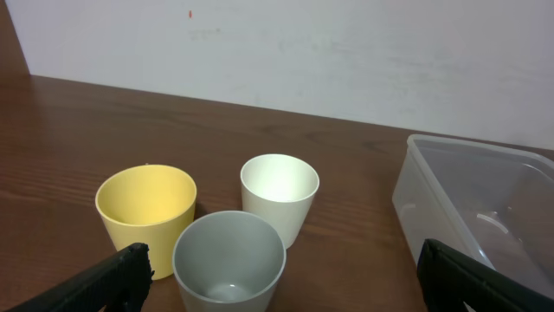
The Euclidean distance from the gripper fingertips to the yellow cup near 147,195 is 21 cm.
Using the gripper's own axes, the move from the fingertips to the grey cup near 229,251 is 4 cm left, 11 cm down and 11 cm forward.
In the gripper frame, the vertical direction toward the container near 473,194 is down.
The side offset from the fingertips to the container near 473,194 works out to 27 cm right.
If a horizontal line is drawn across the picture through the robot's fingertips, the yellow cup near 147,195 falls above it.
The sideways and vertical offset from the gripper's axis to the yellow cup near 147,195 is 13 cm left and 8 cm down.
